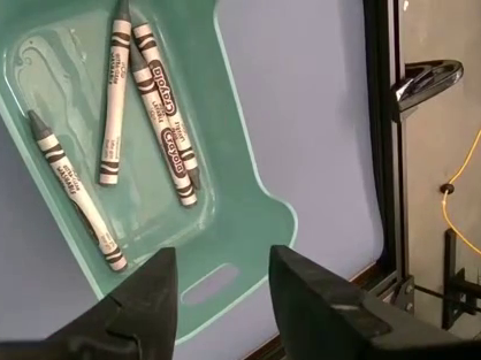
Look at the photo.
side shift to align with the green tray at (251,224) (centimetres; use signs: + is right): +2.5
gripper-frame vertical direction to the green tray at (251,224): down
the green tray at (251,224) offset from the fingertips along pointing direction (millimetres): 99
